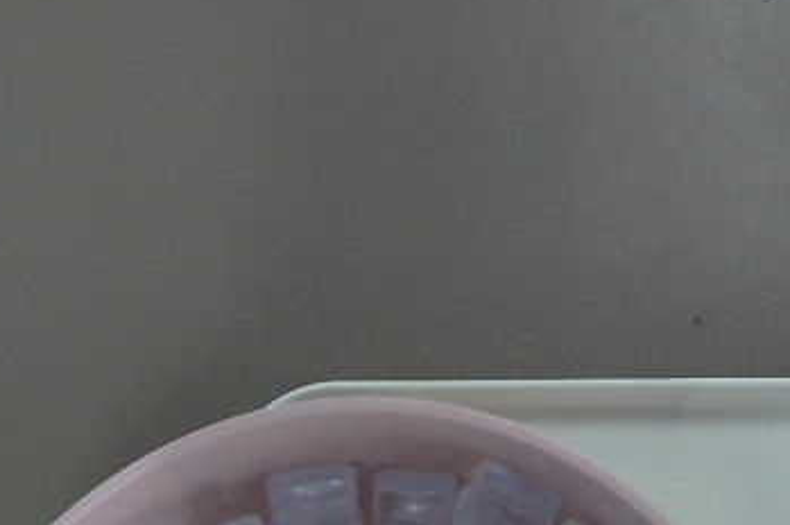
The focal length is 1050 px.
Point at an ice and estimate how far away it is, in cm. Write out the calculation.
Pixel: (313, 501)
Edge pixels: (270, 515), (358, 505)
Span in pixels = sqrt((358 - 270)^2 + (515 - 505)^2) = 89 px
Physical span ≈ 2.2 cm
Depth = focal length * physical span / span in pixels = 1050 * 2.2 / 89 = 26.0 cm
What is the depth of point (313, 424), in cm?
25.7
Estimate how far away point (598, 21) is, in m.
0.38
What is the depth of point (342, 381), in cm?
34.7
